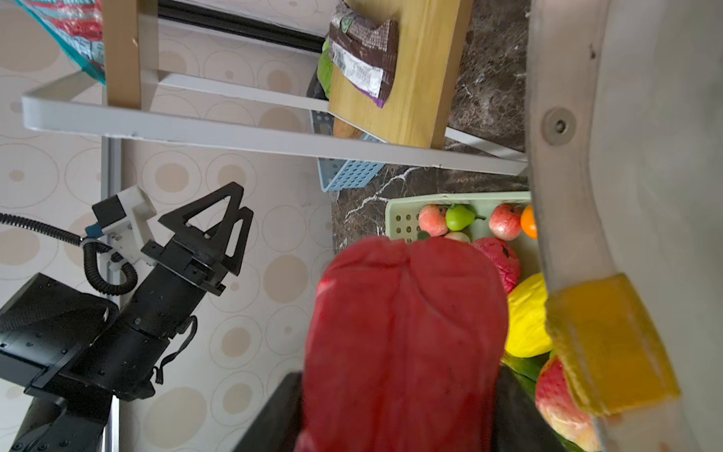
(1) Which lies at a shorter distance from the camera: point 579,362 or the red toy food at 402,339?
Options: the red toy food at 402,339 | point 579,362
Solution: the red toy food at 402,339
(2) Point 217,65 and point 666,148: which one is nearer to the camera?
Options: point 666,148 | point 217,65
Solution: point 666,148
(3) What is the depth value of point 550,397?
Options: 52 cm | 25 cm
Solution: 25 cm
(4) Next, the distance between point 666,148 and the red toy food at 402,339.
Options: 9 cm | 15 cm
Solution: 15 cm
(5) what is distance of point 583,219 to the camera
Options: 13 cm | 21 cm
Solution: 13 cm
